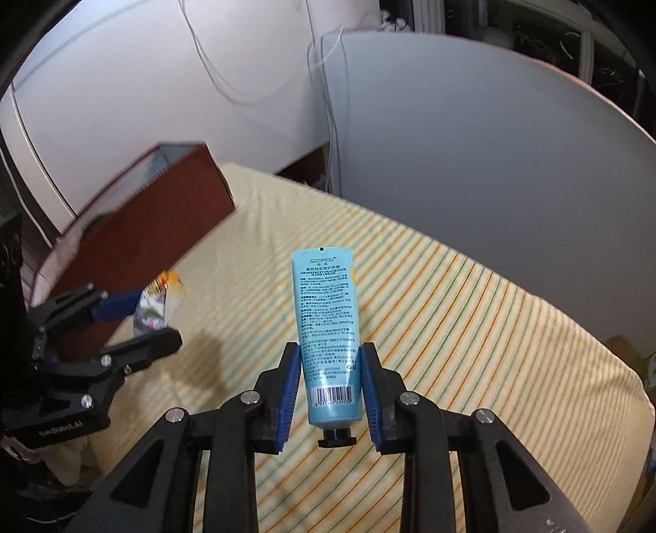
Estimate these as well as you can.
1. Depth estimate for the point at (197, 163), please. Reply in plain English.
The range from the camera to the point at (197, 163) is 21.8 cm.
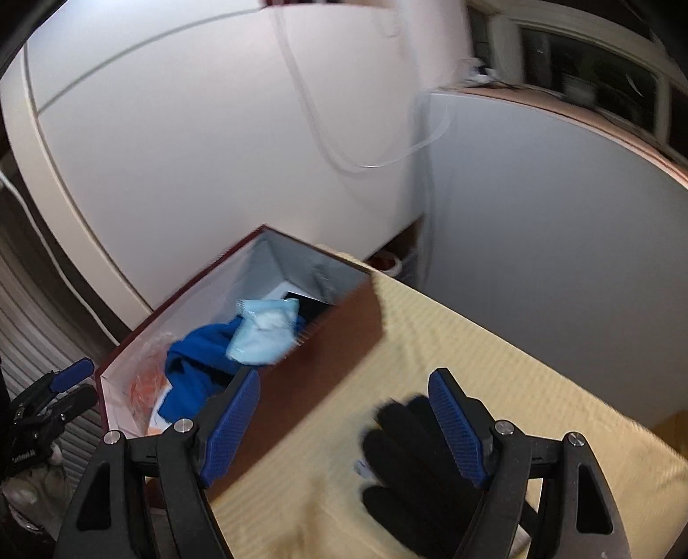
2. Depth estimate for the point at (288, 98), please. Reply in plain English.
The range from the camera to the point at (288, 98) is 31.1 cm.
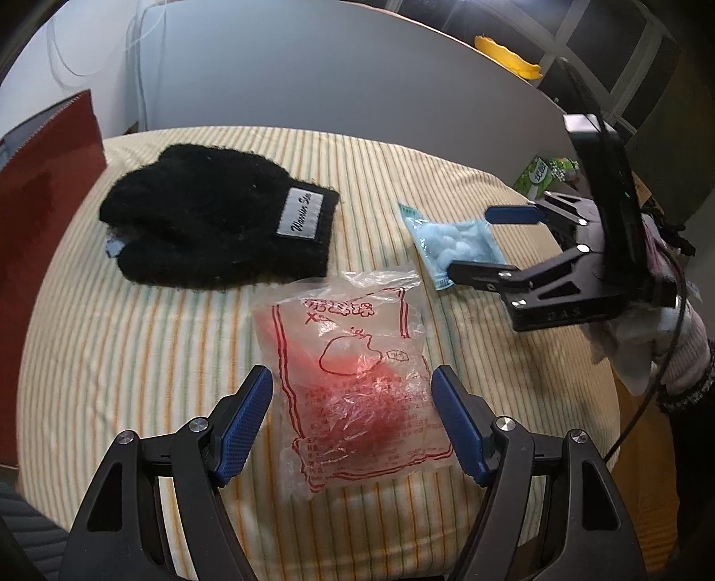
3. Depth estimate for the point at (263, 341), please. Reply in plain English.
The range from the camera to the point at (263, 341) is 13.7 cm.
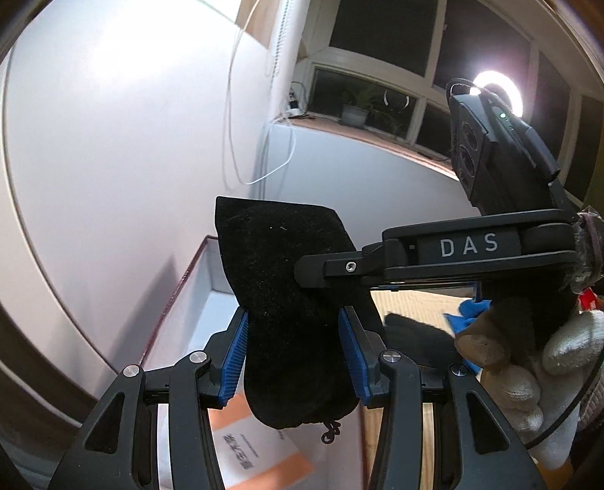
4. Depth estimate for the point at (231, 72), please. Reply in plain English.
The range from the camera to the point at (231, 72) is 27.3 cm.
